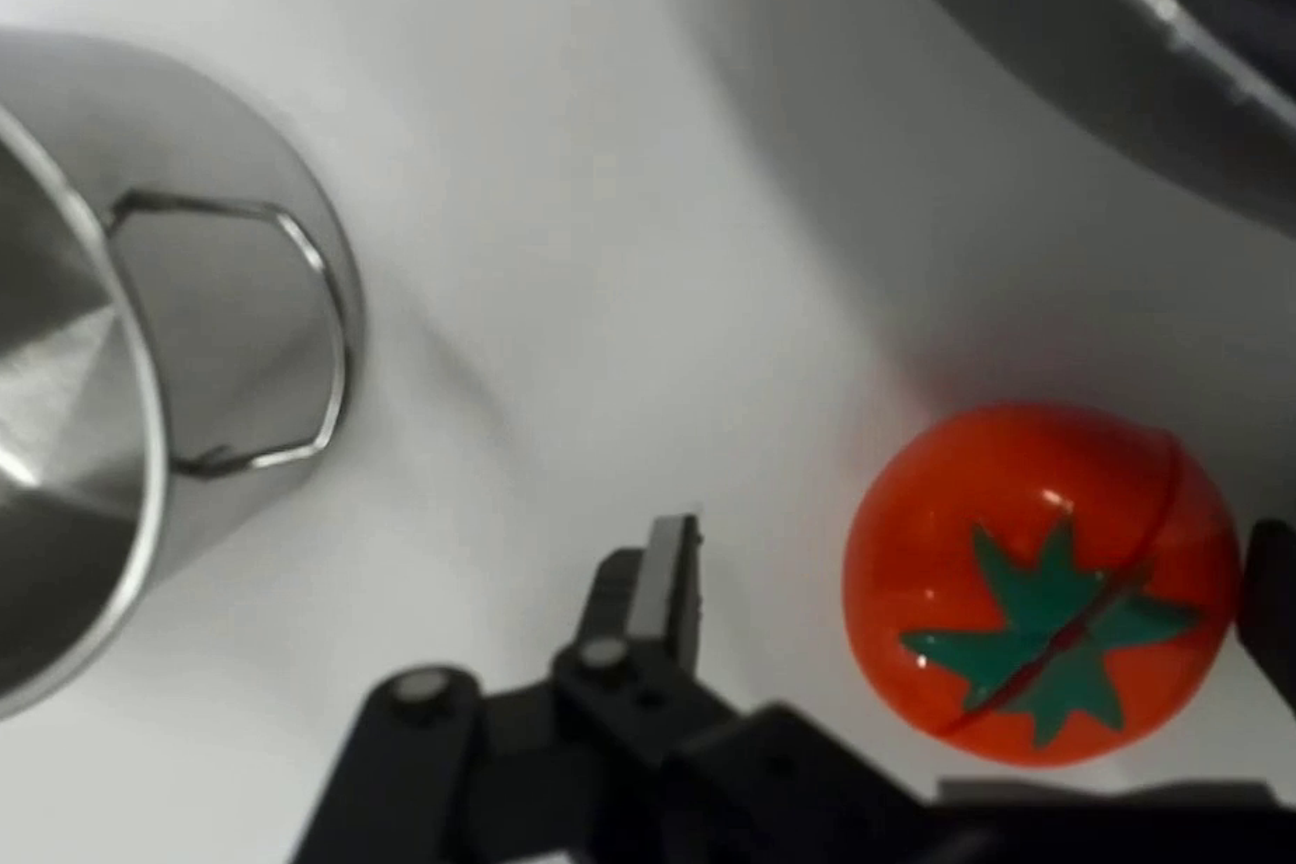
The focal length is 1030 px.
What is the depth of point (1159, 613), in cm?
14.3
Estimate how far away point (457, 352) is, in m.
0.19
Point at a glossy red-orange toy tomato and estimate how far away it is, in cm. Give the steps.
Pixel: (1044, 553)
Endpoints: (853, 527), (1222, 639)
Apparent size = √((1222 − 853)² + (639 − 527)²) = 386 px
Actual size ≈ 5.5 cm
Depth = focal length × actual size ÷ apparent size = 1030 × 5.5 ÷ 386 = 14.7 cm
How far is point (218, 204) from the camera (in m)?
0.14
